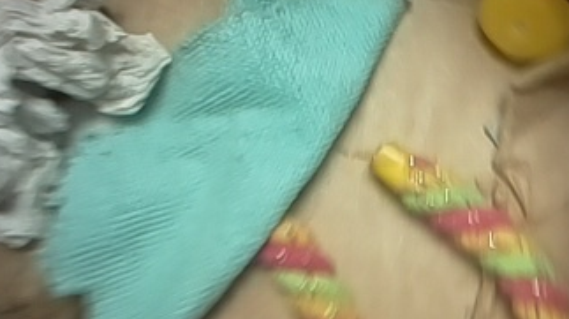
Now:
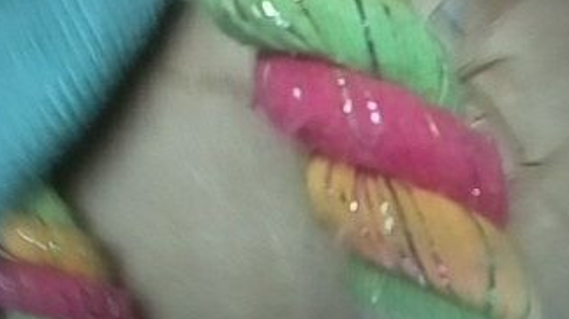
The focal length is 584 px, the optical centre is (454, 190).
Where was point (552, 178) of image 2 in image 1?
[542, 230]
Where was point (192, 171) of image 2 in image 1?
[347, 211]
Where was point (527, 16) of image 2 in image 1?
[535, 140]
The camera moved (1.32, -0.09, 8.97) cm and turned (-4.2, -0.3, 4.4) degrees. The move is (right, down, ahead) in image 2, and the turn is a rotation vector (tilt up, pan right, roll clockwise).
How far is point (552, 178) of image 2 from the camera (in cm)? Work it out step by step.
Same point in image 1: (542, 230)
Lens distortion: small
Corrected for the turn = (542, 230) rotated by (4.2, 0.3, -4.4) degrees = (546, 180)
Parallax in x = 546 - 552 = -6 px, too small to triangulate
Depth ≈ 11.1 cm
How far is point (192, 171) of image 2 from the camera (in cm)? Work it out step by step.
Same point in image 1: (347, 211)
Lens distortion: small
Corrected for the turn = (347, 211) rotated by (4.2, 0.3, -4.4) degrees = (350, 176)
Parallax in x = 350 - 192 = 158 px
Pixels from centre = 350 - 454 = -104 px
Depth = (focal length * move right - pixels from centre * move ahead) / parallax = (584 * 1.32 - (-104) * 8.97) / 158 = (770.88 - (-932.88)) / 158 = 1703.76 / 158 = 10.8 cm
